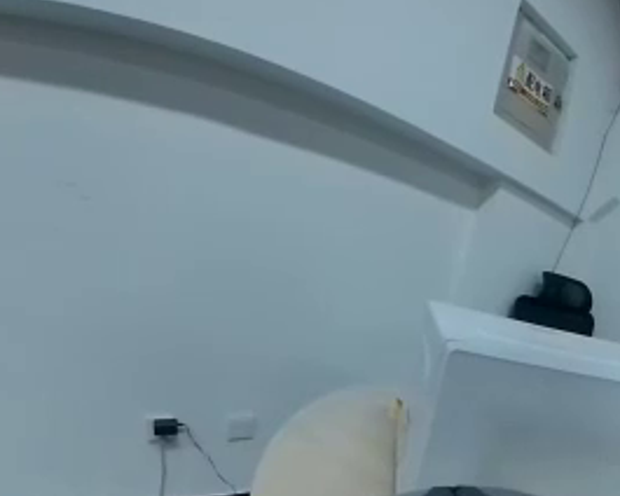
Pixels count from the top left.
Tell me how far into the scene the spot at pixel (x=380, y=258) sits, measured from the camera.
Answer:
The spot at pixel (x=380, y=258) appears at a camera distance of 128.8 cm.
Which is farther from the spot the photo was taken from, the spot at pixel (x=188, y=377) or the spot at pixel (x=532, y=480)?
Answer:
Between the spot at pixel (x=188, y=377) and the spot at pixel (x=532, y=480), the one lying at greater depth is the spot at pixel (x=188, y=377).
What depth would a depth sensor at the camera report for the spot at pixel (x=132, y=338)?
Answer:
The distance from the camera to the spot at pixel (x=132, y=338) comes out to 106.2 cm.
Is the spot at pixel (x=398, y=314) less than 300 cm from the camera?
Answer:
Yes
